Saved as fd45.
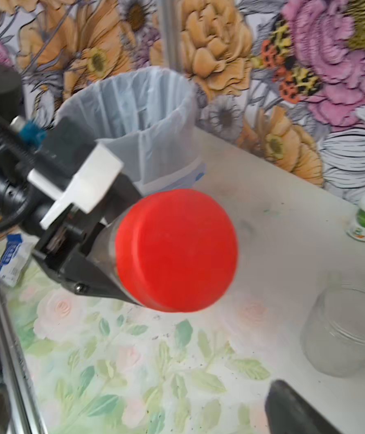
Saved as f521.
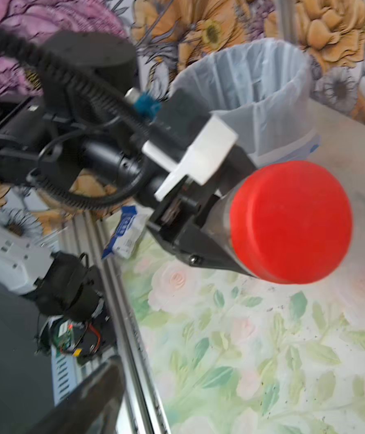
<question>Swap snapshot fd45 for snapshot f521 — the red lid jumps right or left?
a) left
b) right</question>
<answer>b</answer>
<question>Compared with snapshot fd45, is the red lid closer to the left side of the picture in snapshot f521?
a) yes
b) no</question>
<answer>b</answer>
